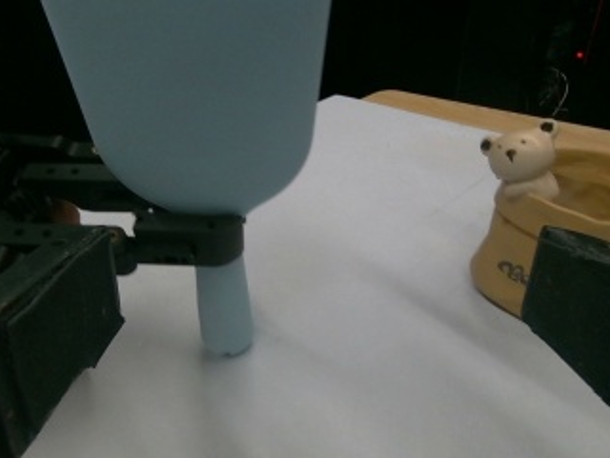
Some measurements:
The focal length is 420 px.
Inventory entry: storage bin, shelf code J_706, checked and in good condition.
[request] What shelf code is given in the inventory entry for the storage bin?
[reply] The shelf code is J_706.
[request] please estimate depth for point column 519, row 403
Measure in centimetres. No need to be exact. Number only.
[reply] 20
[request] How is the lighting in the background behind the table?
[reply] Very dark
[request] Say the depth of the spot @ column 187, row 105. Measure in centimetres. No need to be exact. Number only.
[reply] 12
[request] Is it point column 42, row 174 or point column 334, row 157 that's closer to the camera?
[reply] point column 42, row 174
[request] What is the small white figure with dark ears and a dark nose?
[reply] A bear figurine
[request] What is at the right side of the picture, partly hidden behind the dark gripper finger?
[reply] It is a tan pot-like container with a small animal figure on its rim.
